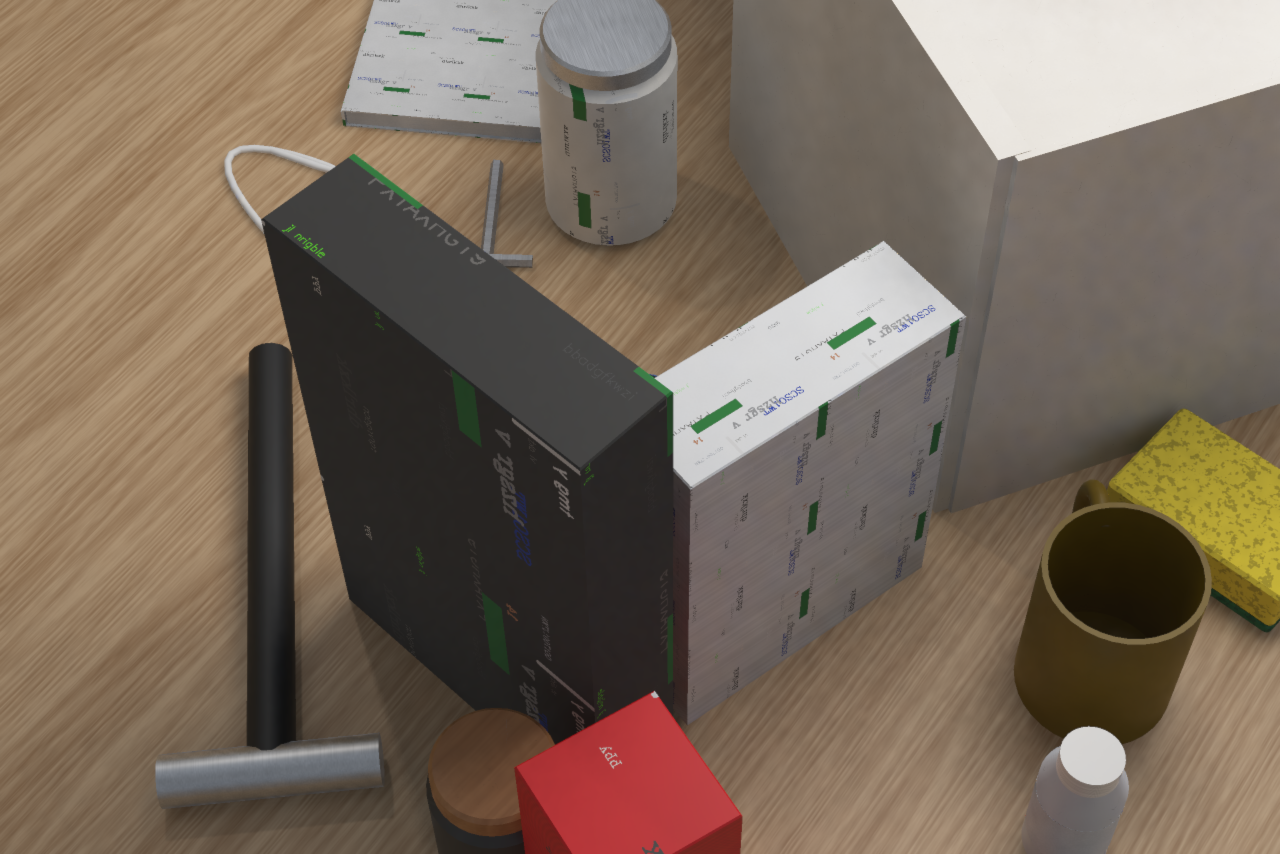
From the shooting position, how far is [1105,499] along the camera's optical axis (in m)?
1.053

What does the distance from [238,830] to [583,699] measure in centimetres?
21.1

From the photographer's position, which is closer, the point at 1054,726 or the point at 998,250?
the point at 998,250

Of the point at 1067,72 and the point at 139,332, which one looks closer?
the point at 1067,72

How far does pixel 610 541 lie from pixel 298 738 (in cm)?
29.3

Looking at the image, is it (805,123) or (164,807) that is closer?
(164,807)

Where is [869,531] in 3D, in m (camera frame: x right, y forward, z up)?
(0.115, 1.058, -0.053)

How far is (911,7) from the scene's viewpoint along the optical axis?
990mm

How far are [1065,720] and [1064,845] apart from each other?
0.078 meters

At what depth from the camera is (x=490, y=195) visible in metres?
1.290

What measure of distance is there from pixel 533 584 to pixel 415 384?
0.350 ft

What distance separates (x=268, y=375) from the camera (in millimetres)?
1186

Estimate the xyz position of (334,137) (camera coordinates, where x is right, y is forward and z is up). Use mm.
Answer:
(-193, 1331, 183)

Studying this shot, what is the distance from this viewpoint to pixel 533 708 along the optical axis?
3.335 ft

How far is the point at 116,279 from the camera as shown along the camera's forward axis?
49.73 inches

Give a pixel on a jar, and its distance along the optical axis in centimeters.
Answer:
[481,781], 92.8 centimeters

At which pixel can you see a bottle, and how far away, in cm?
(1077, 795), 97.3 cm

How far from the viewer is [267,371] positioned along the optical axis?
1.188m

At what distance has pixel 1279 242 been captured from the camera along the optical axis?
1064 mm
